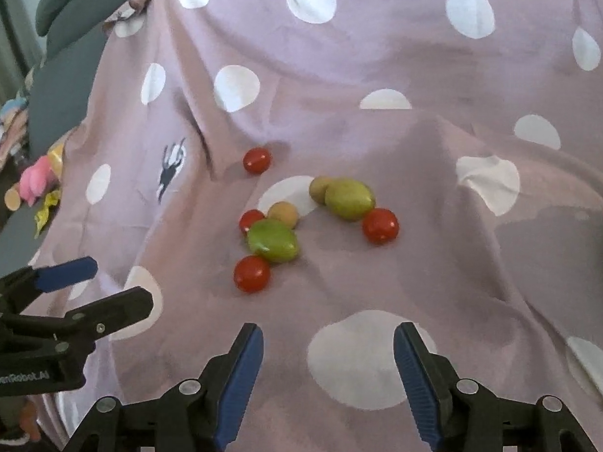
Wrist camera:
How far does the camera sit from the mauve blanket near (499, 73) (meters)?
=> 0.299 meters
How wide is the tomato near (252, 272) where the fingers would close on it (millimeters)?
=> 28 millimeters
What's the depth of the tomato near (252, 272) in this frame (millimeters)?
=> 217 millimeters
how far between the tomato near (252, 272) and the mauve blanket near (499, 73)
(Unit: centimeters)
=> 38.1 centimeters
